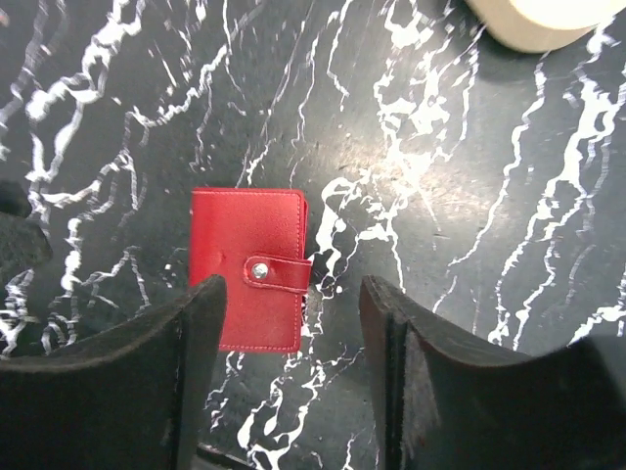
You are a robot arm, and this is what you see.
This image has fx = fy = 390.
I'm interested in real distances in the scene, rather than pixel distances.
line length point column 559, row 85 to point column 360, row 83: 5 inches
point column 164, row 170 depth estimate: 10 inches
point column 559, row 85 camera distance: 9 inches
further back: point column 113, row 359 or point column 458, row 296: point column 458, row 296
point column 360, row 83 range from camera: 10 inches
